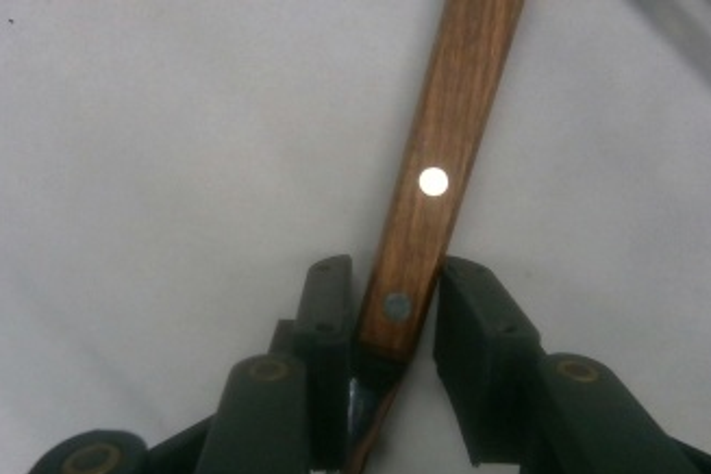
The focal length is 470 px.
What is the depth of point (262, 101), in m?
0.112
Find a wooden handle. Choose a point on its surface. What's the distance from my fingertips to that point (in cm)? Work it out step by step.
Where the fingertips would meet: at (389, 288), depth ≈ 11.2 cm
Wooden handle: at (481, 25), depth ≈ 9.9 cm
Ahead = object depth - fingertip depth = 9.9 - 11.2 = -1.3 cm
Right of the fingertips ≈ 1.8 cm
Down from the fingertips ≈ -5.6 cm
Distance = √(ahead² + right² + down²) = √((-1.3)² + 1.8² + (-5.6)²) = 6.0 cm
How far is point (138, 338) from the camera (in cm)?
11.5
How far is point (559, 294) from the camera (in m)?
0.111
